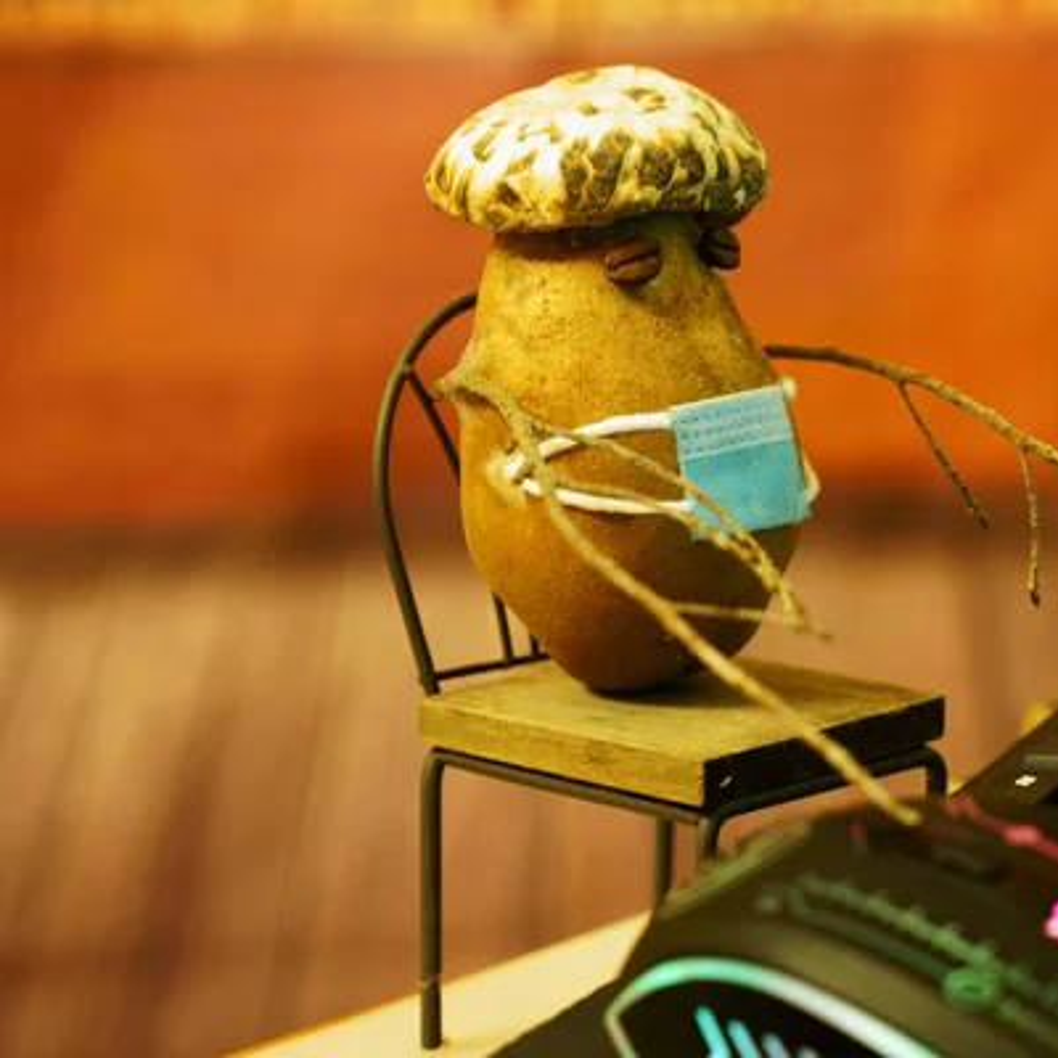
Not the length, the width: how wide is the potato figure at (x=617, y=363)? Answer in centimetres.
About 5.3 centimetres.

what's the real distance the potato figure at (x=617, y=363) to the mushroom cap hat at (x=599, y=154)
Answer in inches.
It comes to 1.5 inches.

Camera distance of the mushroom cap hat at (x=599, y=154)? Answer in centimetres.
I'd say 59.9 centimetres.

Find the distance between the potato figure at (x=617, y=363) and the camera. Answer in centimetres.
The depth is 61.7 centimetres.

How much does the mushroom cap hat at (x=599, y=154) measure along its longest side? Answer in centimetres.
I make the mushroom cap hat at (x=599, y=154) about 5.4 centimetres.

